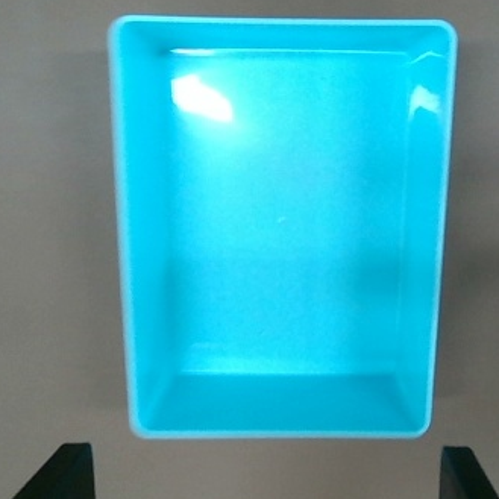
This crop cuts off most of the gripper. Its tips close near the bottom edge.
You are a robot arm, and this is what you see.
Tell me the distance from the viewpoint to the blue container at (x=284, y=144).
(1) 151 mm
(2) 228 mm
(3) 345 mm
(4) 523 mm

4

Where is the blue container at (x=284, y=144) vertically relative to where my hand is pointing, in the wrist camera image?
(1) 130 mm up
(2) 130 mm down

1

